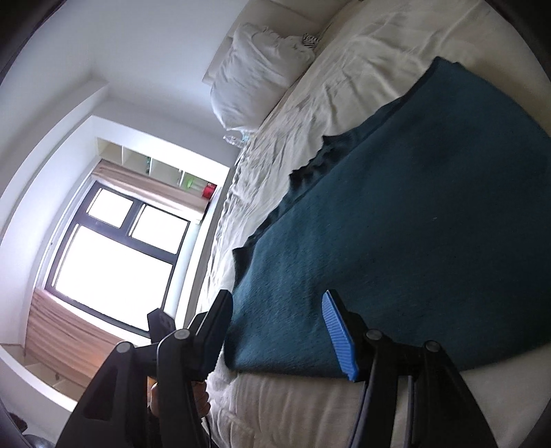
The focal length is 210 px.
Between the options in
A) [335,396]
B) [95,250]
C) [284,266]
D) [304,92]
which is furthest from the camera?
[95,250]

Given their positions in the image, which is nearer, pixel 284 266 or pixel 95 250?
pixel 284 266

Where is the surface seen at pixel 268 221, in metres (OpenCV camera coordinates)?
(-0.016, -0.034, 0.409)

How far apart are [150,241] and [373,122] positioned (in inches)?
108.87

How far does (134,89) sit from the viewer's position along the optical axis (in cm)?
157.9

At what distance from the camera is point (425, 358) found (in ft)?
0.189

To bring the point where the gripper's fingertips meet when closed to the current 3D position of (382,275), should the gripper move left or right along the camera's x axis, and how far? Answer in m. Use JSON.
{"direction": "right", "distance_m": 0.081}

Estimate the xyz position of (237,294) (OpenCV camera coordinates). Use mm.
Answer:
(-75, 107, 394)

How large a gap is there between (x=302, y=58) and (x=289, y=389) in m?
1.243

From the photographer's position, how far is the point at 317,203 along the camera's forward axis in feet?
0.869

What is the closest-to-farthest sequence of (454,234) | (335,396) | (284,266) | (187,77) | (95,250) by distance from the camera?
(454,234) < (335,396) < (284,266) < (187,77) < (95,250)

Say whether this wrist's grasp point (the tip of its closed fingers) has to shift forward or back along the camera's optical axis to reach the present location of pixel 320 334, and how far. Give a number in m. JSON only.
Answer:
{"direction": "forward", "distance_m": 0.053}

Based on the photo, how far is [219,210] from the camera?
1.899 meters

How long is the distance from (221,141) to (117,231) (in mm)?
1725

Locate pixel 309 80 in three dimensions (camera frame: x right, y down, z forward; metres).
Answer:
(0.132, -0.627, 0.658)

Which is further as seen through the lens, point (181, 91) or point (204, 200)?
point (204, 200)

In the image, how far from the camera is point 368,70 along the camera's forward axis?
28.5 centimetres

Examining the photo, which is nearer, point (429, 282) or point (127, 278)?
point (429, 282)

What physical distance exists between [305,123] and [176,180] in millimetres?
2479

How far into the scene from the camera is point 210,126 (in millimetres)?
2103

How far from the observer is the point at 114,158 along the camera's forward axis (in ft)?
6.816

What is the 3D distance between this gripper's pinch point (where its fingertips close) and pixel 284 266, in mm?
155

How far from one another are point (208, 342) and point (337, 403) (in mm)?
132

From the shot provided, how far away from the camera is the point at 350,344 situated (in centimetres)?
7.2

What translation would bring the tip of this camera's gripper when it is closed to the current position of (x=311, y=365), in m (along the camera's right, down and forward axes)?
(0.032, 0.084, 0.043)

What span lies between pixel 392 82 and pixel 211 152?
7.188ft

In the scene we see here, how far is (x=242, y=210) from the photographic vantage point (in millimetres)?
666
